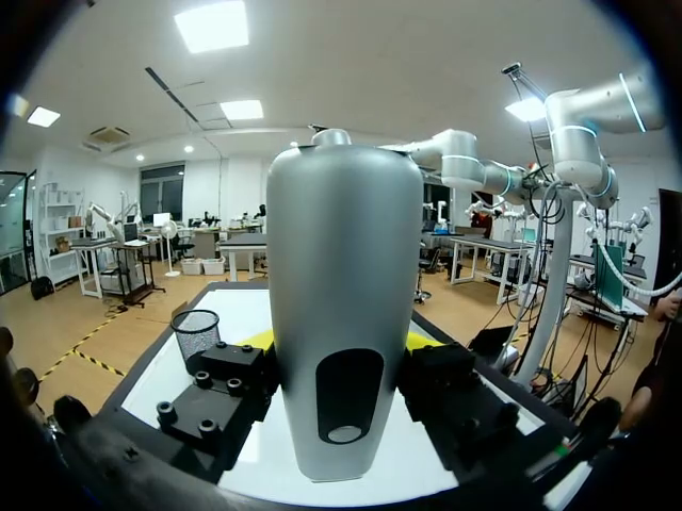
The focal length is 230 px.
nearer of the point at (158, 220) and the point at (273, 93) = The point at (273, 93).
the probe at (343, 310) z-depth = 0.07 m.
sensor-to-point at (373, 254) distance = 0.07 m.
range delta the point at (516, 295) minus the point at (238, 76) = 0.66 m.
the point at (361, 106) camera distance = 2.83 m.
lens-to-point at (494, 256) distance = 3.29 m.
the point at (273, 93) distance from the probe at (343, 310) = 3.15 m.
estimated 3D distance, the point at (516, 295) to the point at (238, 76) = 4.51 m.
